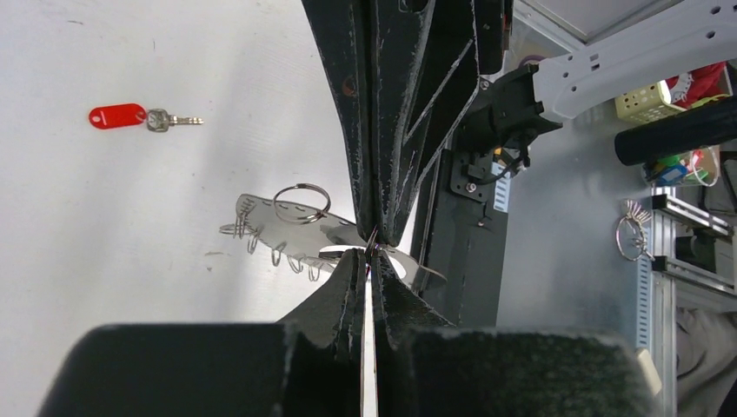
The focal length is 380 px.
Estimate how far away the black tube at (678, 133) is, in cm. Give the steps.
True span ≈ 6.3 cm
Edges: (673, 117), (684, 151)
Span in the image = √((684 - 673)² + (151 - 117)²) = 36 px
Depth = focal length · true span / span in the image = 380 · 6.3 / 36 = 66.5 cm
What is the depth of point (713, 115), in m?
0.59
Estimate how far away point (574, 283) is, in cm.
62.0
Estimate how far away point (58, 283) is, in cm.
33.6
